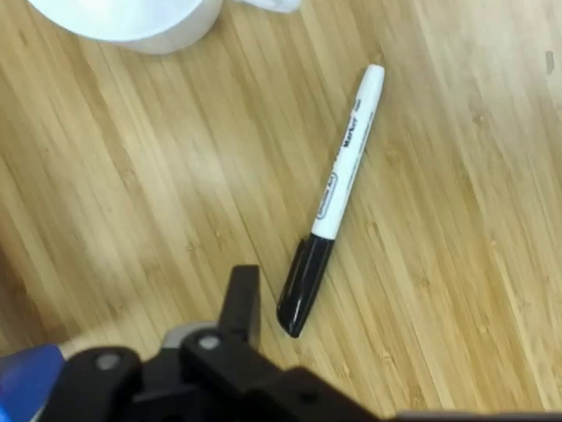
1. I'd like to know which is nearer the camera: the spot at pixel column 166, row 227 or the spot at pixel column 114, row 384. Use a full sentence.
Comparing the spot at pixel column 166, row 227 and the spot at pixel column 114, row 384, the smaller distance from the camera belongs to the spot at pixel column 114, row 384.
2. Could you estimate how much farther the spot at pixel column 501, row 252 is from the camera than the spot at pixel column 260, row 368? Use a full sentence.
The extra depth of the spot at pixel column 501, row 252 over the spot at pixel column 260, row 368 is 19.2 cm.
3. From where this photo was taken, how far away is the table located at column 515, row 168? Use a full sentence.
Along the camera's viewing axis, the table located at column 515, row 168 is 28.9 cm out.
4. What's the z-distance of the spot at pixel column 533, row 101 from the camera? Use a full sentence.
The distance between the camera and the spot at pixel column 533, row 101 comes out to 28.4 cm.
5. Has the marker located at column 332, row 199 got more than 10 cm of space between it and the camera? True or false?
True
